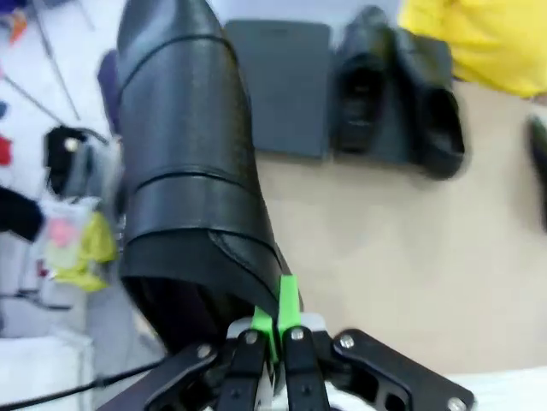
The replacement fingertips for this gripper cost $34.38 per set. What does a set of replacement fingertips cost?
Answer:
$34.38 per set
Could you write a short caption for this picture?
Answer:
A gripper with bright green fingertips holds a black item above a tan surface.
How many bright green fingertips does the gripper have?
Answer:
The gripper has two bright green fingertips.
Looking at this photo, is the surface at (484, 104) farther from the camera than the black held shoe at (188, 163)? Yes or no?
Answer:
yes
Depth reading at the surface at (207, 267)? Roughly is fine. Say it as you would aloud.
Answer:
twelve centimetres
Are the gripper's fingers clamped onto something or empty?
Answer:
They are clamped onto the edge of a black, leather-like item.
